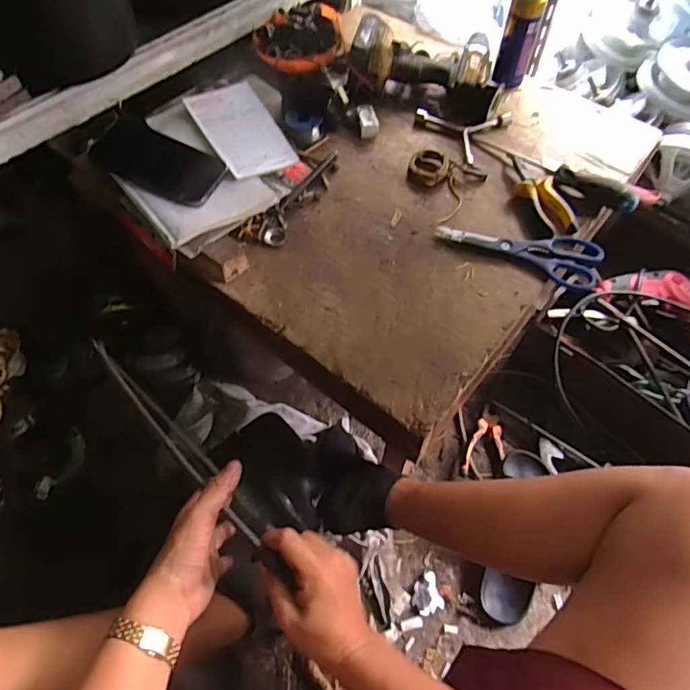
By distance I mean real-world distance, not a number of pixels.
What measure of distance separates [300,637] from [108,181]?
0.562 meters

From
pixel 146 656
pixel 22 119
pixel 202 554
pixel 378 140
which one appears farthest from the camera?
pixel 378 140

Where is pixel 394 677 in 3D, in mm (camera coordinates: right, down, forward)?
(38, 259, 401)

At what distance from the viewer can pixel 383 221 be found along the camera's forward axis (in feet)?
2.274

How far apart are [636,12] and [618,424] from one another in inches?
28.92

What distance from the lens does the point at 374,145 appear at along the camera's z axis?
0.770 metres

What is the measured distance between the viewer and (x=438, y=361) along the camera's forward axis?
0.584 meters

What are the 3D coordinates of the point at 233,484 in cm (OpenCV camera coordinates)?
(-9.6, 12.0, 44.3)

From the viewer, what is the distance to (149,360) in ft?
2.725

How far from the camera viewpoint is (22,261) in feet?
2.595

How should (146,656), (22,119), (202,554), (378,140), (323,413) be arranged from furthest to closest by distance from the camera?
(323,413) → (378,140) → (22,119) → (202,554) → (146,656)

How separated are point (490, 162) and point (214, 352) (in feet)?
1.812

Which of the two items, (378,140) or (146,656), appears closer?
(146,656)

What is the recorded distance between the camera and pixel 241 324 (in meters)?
0.925

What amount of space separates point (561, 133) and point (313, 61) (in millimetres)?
400

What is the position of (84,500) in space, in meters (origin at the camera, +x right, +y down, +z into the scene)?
(-0.417, 0.249, 0.823)

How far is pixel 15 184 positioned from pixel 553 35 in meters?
1.007

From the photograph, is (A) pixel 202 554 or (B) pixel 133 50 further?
(B) pixel 133 50

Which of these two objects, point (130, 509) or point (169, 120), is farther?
point (130, 509)

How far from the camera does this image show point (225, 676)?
66.9 centimetres

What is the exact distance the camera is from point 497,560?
0.574 meters

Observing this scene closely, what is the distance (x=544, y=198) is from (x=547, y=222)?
0.038 metres

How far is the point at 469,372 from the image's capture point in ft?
1.889
